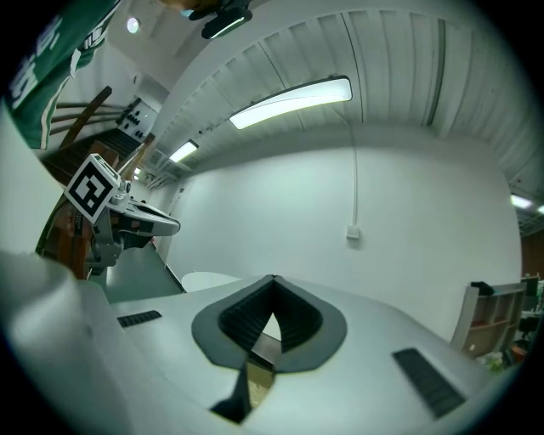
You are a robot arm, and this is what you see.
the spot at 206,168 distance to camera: 2.40 m
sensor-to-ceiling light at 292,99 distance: 0.81 m
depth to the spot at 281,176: 1.32 m
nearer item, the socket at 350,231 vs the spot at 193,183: the socket at 350,231
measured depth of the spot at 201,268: 1.48 m
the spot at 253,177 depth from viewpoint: 1.53 m
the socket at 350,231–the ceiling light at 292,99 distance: 1.10 m
